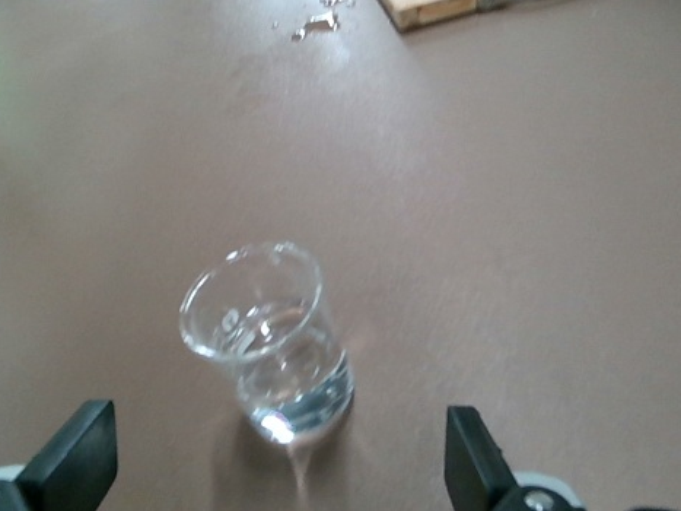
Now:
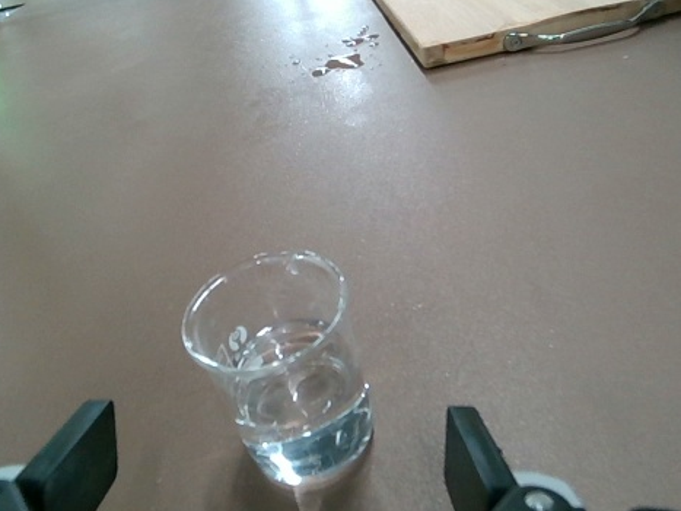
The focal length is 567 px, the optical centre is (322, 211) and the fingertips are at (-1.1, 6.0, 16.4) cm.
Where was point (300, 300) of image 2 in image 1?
[283, 285]
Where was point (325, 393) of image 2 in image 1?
[311, 361]
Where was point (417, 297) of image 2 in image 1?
[392, 267]
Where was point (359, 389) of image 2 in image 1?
[338, 356]
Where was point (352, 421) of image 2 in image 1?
[333, 383]
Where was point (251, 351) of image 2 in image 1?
[243, 329]
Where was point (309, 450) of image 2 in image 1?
[299, 411]
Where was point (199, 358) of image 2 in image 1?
[197, 350]
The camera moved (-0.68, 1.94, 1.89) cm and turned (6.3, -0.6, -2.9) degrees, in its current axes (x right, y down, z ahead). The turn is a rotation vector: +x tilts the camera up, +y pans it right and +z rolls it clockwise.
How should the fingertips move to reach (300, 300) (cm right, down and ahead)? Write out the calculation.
Same point in image 1: (283, 285)
Lens distortion: small
Without the rotation = (283, 285) rotated by (-6.3, 0.6, 2.9) degrees = (283, 348)
Parallax in y = 348 - 300 = 48 px
Pixels from centre = 348 - 211 = 137 px
Depth = (focal length · move down - pixels from centre · move ahead) / parallax = (567 · 1.94 - 137 · 1.89) / 48 = (1099.98 - 258.93) / 48 = 841.05 / 48 = 17.5 cm
Right of the camera = (x - centre x) · depth / focal length = (300 - 322) · 17.5 / 567 = -0.7 cm
Down from the camera = (y - centre y) · depth / focal length = (300 - 211) · 17.5 / 567 = 2.7 cm
From the fingertips = (right, down, depth) - fingertips = (-0.7, 2.7, 17.5) - (-1.1, 6.0, 16.4) = (0.4, -3.3, 1.1) cm
Would the fingertips close on that exact spot? no
